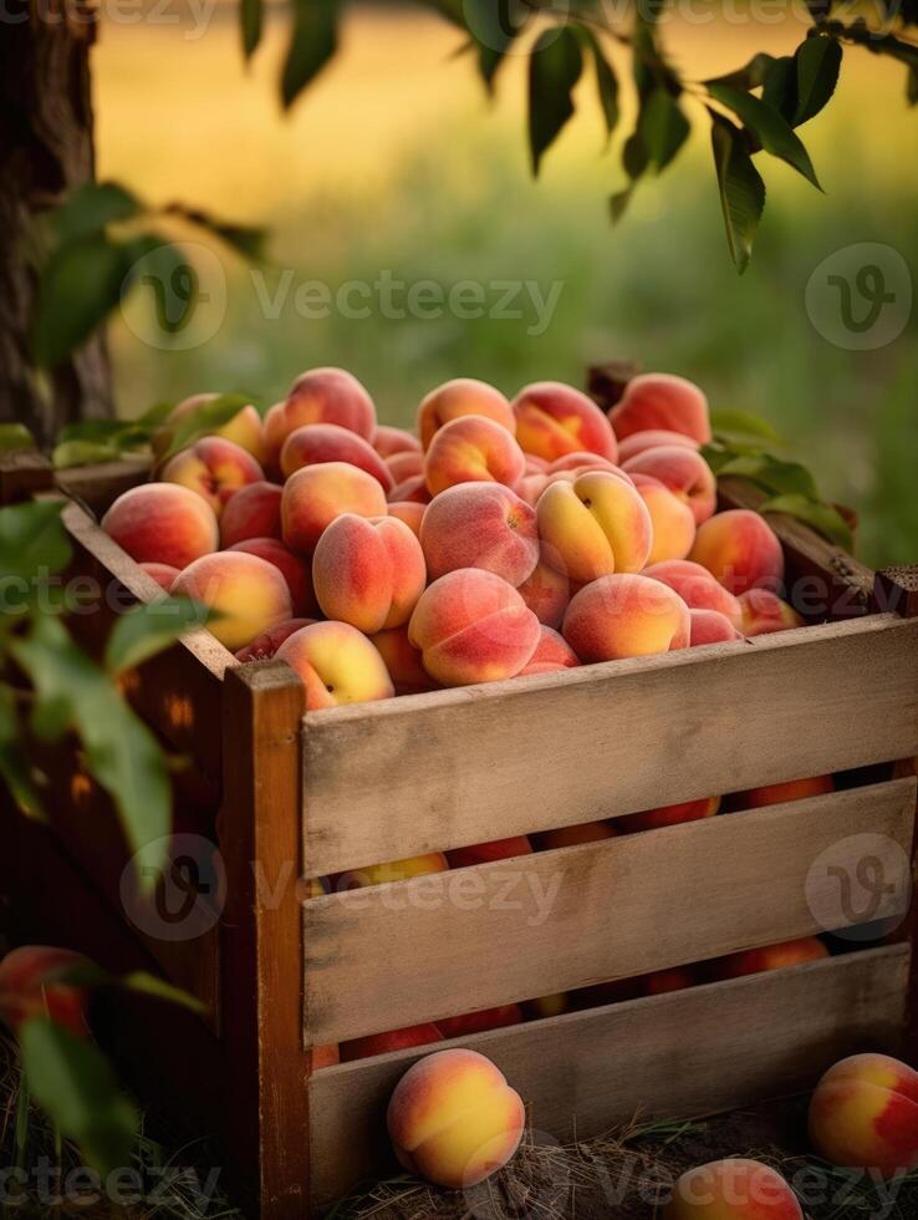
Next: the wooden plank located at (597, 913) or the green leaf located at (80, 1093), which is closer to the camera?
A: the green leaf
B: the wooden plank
A
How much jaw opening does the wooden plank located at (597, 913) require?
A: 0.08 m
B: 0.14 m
A
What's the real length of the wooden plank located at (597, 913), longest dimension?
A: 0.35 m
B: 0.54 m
A
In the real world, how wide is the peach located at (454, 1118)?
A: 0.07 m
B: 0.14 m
A
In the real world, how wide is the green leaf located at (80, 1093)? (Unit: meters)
0.03 m
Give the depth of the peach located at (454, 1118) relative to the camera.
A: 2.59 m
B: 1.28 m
B
